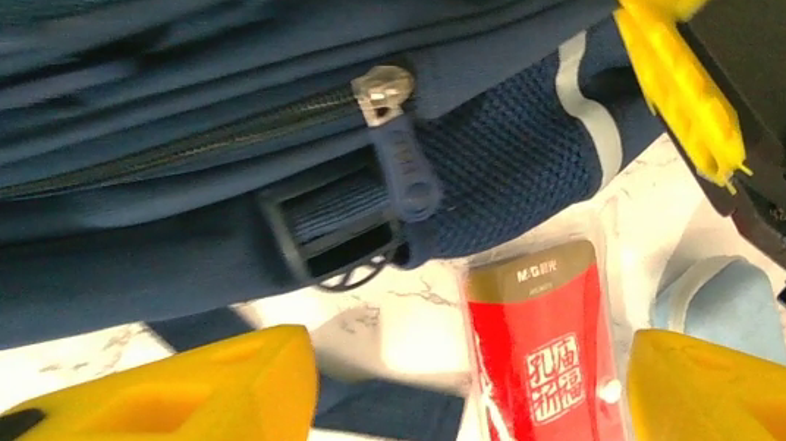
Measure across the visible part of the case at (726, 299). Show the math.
True size: about 6.6 cm
Endpoints: (660, 281), (780, 315)
Apparent size = sqrt((780 - 660)^2 + (315 - 281)^2) = 125 px
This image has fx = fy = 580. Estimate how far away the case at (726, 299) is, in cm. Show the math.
Distance = focal length * true size / apparent size = 580 * 6.6 / 125 = 30.6 cm
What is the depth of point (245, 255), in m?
0.16
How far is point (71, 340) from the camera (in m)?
0.18
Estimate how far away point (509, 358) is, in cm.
26.2
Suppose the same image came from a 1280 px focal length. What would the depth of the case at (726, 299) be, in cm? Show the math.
Distance = focal length * true size / apparent size = 1280 * 6.6 / 125 = 67.6 cm
